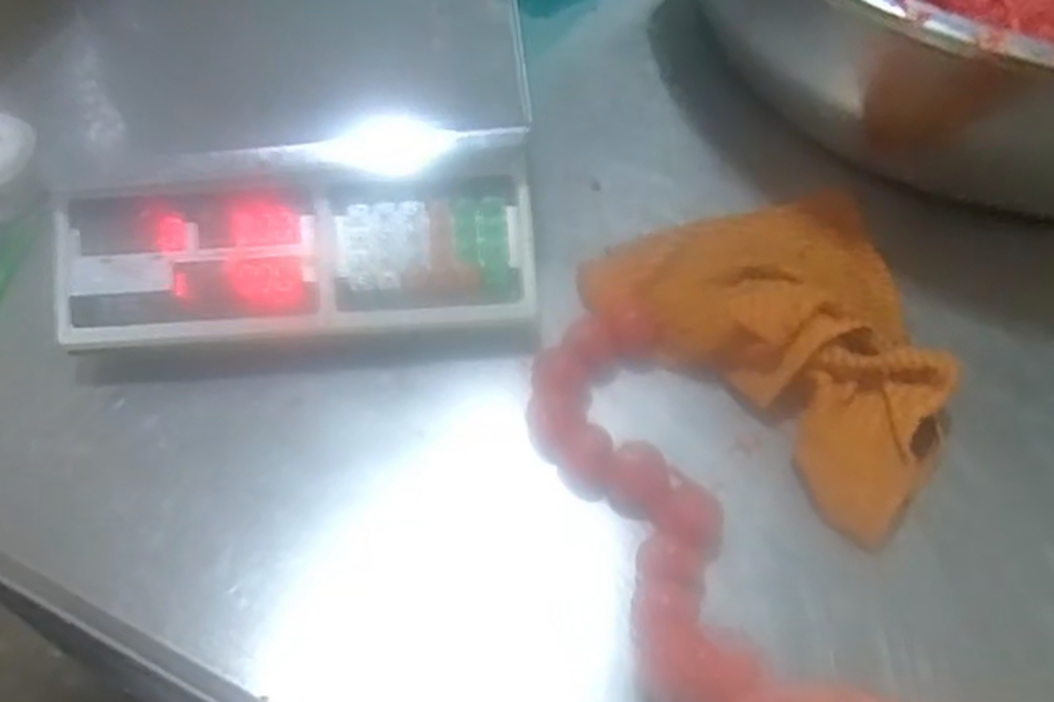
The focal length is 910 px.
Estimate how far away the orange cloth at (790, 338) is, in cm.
60.4
